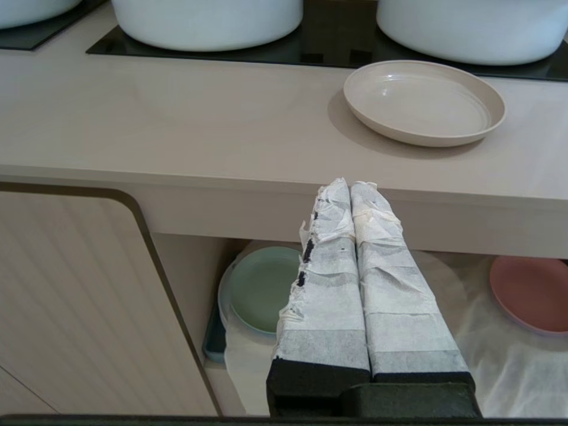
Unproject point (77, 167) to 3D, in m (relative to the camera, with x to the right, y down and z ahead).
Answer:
(-0.207, -0.046, 0.409)

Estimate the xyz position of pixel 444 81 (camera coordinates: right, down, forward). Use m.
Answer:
(0.223, -0.184, 0.522)

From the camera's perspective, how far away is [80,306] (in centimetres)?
58.6

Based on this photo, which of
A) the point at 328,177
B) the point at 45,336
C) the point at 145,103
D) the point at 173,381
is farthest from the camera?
the point at 173,381

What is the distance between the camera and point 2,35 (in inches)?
25.82

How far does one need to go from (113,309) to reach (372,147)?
437mm

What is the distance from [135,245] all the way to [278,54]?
13.94 inches

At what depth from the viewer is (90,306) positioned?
0.58m

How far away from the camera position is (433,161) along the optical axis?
16.00 inches

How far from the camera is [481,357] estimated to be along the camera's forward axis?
68.8 centimetres

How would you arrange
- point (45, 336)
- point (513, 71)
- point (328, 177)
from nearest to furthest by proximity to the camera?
point (328, 177) < point (513, 71) < point (45, 336)

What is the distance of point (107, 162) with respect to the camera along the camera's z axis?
1.358 ft

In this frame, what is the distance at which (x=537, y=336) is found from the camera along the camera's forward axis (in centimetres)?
68.1

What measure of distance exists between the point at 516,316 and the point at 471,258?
151mm

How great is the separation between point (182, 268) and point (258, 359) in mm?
248

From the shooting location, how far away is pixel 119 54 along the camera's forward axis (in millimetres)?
605

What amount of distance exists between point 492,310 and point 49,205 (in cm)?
75.0

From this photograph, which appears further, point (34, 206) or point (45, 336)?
point (45, 336)

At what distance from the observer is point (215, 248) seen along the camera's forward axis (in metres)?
0.76

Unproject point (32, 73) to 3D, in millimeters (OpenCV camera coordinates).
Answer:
(-345, -192, 565)

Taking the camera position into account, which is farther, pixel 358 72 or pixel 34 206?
pixel 358 72

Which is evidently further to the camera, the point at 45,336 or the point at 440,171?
the point at 45,336

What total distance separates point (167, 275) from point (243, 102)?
254mm
